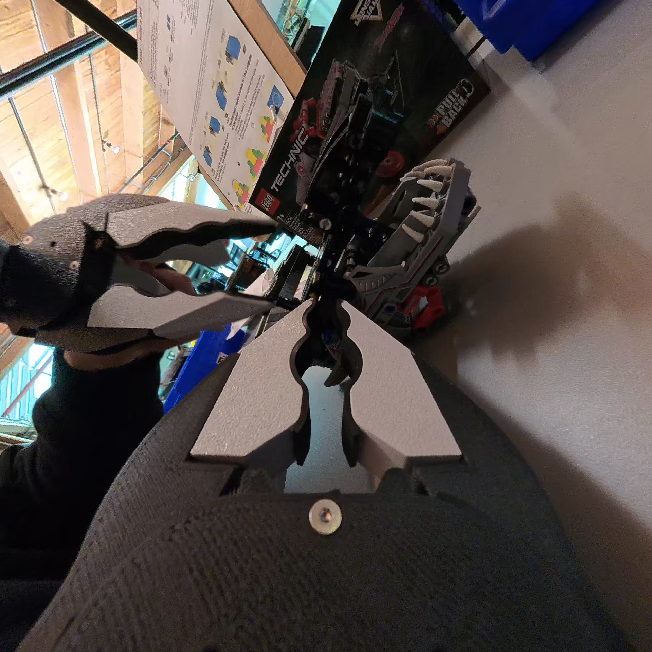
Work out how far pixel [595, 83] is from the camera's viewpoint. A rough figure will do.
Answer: Approx. 0.15 m.
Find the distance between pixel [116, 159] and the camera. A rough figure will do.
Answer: Approx. 4.93 m.
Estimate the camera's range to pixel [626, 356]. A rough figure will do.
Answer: Approx. 0.09 m.
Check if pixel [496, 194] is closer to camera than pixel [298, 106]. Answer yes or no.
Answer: Yes.
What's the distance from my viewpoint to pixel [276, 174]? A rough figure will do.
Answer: Approx. 0.34 m.
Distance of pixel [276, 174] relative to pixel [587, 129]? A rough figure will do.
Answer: Approx. 0.30 m.
